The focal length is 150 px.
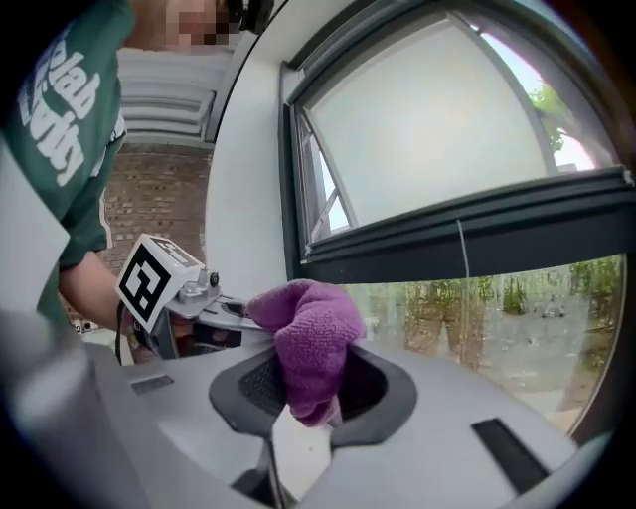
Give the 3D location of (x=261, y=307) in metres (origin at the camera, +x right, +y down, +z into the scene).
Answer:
(-0.043, 0.038, 0.109)

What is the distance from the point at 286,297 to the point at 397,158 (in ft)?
1.905

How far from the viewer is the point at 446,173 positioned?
0.342 meters

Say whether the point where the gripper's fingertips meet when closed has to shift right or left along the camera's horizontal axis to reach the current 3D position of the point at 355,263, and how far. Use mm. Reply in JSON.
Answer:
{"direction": "right", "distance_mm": 94}

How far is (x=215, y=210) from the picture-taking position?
35.7 cm

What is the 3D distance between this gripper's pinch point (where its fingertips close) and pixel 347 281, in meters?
0.270

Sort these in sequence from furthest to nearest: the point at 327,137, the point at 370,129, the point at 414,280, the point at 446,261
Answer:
the point at 327,137 → the point at 370,129 → the point at 414,280 → the point at 446,261

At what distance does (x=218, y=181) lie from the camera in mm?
363

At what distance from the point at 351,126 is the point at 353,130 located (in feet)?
0.071

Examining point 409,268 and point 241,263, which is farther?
point 241,263

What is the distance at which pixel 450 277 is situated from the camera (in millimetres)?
199

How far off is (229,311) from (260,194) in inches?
16.58

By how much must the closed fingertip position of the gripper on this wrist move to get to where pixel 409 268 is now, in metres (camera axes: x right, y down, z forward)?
(0.177, -0.035, 0.145)

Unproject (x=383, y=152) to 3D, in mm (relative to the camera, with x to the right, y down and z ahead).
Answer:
(237, -386, 454)

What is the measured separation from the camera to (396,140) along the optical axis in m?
0.407

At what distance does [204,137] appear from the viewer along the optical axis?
1.046 m

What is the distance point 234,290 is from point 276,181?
397mm

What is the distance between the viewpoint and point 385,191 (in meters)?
0.503

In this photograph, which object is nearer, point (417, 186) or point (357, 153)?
point (417, 186)

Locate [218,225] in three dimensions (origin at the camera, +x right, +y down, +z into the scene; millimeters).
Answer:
(-271, -92, 361)

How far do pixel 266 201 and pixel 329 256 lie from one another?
0.287m

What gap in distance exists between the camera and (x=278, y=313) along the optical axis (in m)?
0.105

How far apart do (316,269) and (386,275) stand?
208mm

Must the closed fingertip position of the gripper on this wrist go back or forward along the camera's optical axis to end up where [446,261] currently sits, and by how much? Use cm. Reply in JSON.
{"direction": "forward", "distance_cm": 9.6}

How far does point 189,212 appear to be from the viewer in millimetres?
1073

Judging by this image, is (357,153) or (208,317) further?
(357,153)

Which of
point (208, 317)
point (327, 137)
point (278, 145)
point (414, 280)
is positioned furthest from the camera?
point (327, 137)
